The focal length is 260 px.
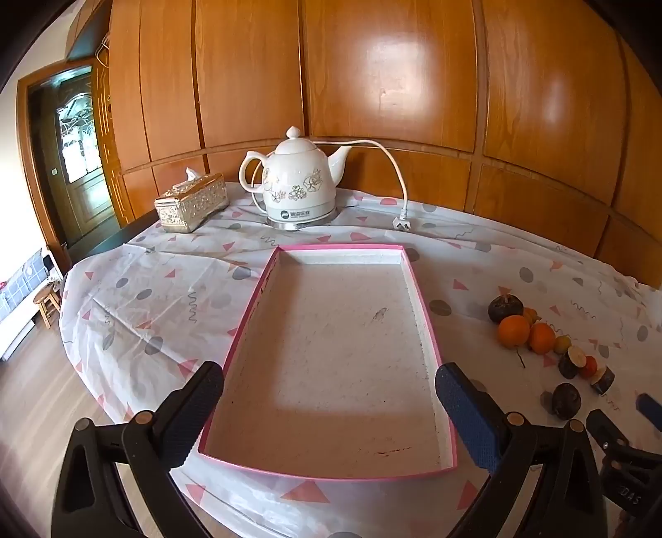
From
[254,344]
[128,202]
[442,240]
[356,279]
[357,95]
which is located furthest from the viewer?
[128,202]

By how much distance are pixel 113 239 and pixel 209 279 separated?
0.530 m

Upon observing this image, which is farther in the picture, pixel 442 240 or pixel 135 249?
pixel 135 249

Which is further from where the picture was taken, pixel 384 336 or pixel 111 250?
pixel 111 250

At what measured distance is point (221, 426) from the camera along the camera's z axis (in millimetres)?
179

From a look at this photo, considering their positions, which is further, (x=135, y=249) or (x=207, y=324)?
(x=135, y=249)

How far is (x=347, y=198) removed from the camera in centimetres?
54.4

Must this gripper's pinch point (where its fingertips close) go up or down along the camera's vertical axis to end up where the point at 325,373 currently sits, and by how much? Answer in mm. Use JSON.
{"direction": "down", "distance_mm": 45}

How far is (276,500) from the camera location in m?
0.140

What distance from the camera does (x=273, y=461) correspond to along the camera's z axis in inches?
6.39

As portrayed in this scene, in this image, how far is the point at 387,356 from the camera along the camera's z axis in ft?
0.790

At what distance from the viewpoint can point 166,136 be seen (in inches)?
26.12

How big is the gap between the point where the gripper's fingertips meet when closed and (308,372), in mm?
111

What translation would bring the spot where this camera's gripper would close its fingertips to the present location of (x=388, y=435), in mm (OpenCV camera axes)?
(48, 84, 46)

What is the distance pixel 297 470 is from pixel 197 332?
7.92 inches

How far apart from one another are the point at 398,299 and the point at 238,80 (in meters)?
0.670

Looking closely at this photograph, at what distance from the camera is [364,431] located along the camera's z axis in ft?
0.595

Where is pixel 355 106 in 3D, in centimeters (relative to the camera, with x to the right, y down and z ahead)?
(5.6, -38.5, 43.9)

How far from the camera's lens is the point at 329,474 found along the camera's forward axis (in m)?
0.154

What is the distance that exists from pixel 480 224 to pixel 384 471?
49.2 centimetres

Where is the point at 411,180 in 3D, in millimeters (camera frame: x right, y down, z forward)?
(177, -232, 493)

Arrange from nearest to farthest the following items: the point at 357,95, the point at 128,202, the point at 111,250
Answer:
1. the point at 357,95
2. the point at 111,250
3. the point at 128,202

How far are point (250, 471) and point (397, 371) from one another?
0.160 meters

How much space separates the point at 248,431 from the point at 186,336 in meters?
0.151

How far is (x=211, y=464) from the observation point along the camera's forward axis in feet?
0.531

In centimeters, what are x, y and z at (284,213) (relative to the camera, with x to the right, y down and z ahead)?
(-8.6, -14.3, 46.8)

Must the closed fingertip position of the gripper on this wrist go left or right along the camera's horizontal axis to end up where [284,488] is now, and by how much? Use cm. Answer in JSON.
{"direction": "left", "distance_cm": 3.3}
